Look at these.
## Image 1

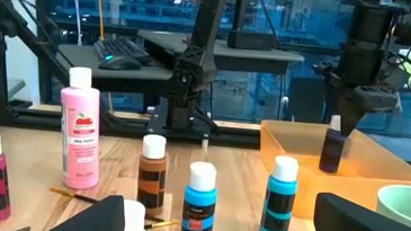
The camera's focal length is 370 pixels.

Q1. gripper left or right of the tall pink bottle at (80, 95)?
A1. right

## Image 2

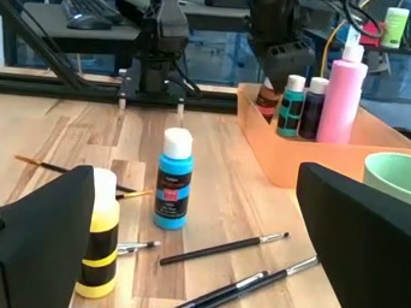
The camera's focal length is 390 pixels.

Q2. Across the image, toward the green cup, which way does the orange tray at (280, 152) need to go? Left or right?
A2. right

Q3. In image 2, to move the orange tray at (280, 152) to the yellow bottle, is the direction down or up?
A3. down

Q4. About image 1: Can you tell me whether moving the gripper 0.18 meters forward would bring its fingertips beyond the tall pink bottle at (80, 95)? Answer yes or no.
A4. no

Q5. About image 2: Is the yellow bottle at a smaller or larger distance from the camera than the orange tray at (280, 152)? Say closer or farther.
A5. closer

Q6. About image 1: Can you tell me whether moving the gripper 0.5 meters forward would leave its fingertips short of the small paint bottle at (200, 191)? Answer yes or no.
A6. no

